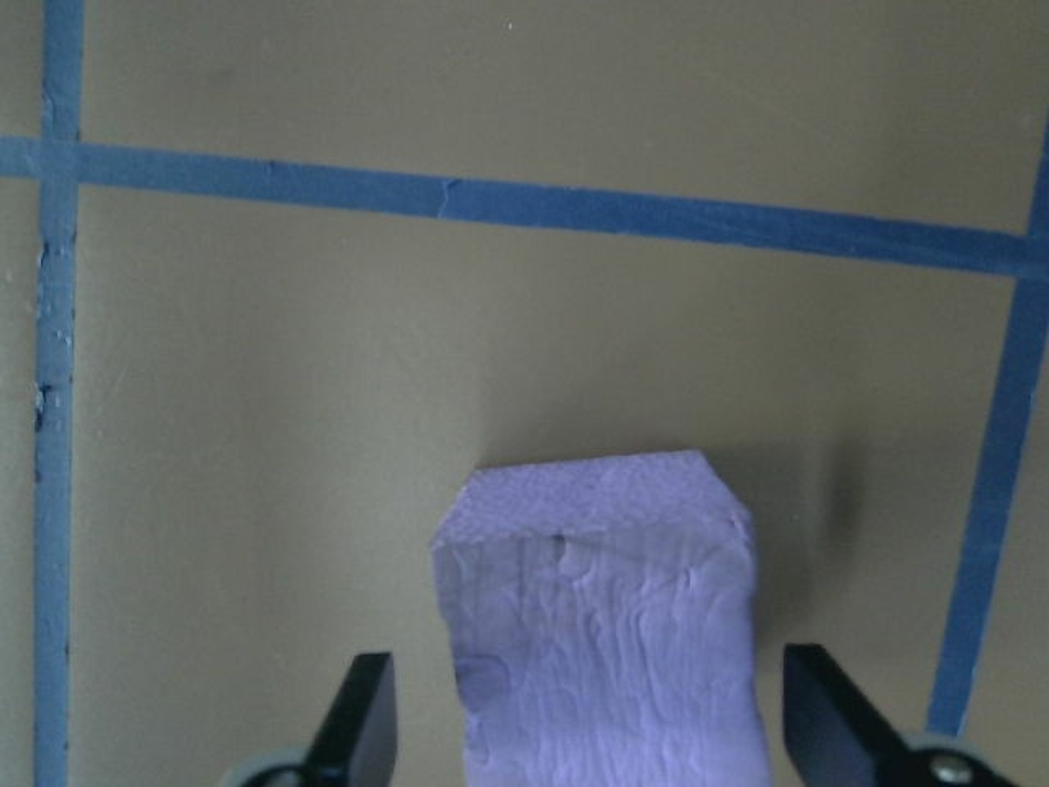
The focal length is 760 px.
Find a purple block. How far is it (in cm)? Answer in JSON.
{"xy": [597, 632], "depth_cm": 13.4}
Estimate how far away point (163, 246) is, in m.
0.185
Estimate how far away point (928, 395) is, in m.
0.183
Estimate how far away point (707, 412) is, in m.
0.186
